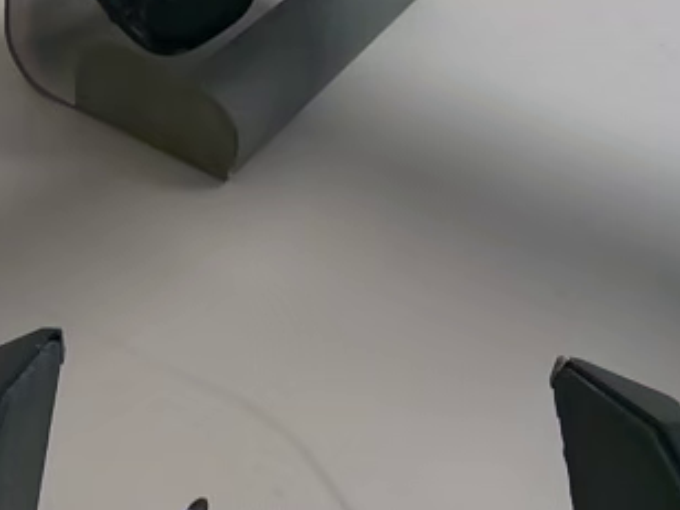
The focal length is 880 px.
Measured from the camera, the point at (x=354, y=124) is 0.301m away.
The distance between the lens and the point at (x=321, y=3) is 0.300m.
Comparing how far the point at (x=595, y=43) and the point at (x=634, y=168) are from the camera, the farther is the point at (x=595, y=43).
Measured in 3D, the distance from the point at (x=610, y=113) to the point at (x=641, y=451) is 0.251m.
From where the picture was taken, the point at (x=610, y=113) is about 0.337m away.
